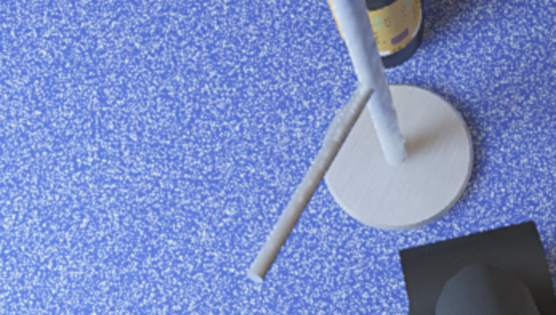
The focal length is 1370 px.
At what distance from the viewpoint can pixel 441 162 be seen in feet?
3.95

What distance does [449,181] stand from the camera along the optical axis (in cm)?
119.9

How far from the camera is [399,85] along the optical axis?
1.23 m

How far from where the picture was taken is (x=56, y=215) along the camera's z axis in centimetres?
126.5

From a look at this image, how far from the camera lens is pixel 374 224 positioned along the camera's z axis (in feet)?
3.94

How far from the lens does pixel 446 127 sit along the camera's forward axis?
1212 mm

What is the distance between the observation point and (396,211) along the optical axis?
1200mm
